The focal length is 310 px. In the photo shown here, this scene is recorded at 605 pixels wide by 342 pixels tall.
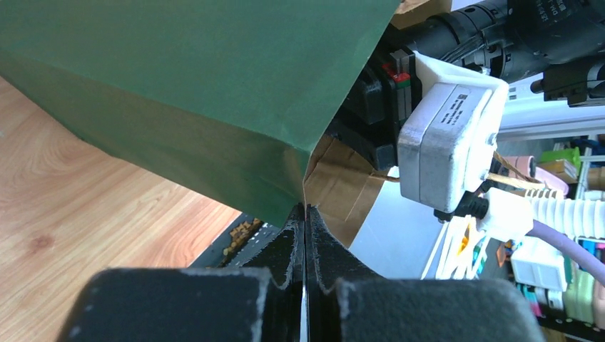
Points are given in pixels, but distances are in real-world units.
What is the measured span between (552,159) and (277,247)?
459.1 cm

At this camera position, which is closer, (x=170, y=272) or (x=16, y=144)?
(x=170, y=272)

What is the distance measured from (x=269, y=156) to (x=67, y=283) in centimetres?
27.7

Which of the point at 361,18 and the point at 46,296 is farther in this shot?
the point at 46,296

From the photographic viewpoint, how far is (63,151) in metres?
0.276

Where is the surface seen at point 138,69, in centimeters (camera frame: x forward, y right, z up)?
(14.4, -8.0, 4.9)

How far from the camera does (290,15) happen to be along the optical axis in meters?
0.133

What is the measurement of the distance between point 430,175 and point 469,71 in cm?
5.2

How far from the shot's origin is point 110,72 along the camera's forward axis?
14.9cm

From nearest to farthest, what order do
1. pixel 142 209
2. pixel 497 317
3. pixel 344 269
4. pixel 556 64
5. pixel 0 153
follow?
pixel 497 317
pixel 344 269
pixel 556 64
pixel 0 153
pixel 142 209

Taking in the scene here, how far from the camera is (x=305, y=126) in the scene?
0.110 metres

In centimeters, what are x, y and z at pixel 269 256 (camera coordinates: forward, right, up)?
(8.4, -1.1, -2.3)

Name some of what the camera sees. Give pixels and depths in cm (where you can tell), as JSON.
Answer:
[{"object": "thin purple cable", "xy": [564, 244]}, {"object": "green paper bag", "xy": [178, 71], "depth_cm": 13.6}]

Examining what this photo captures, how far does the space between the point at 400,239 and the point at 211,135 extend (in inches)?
21.86

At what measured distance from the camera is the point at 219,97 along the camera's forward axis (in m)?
0.124

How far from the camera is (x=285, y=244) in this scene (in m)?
0.095

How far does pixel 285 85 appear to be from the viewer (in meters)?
0.120

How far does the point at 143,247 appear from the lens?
1.041 ft
